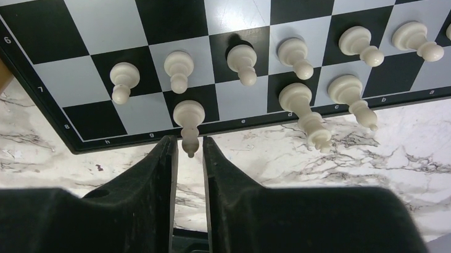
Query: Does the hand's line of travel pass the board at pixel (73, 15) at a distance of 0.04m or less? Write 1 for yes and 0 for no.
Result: 0
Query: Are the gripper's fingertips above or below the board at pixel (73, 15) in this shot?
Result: below
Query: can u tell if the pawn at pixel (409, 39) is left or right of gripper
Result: right
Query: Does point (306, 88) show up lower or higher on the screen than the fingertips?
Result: higher
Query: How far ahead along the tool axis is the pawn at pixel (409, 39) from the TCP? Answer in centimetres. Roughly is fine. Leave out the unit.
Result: 4
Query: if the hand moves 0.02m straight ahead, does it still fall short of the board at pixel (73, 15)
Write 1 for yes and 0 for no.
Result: 1
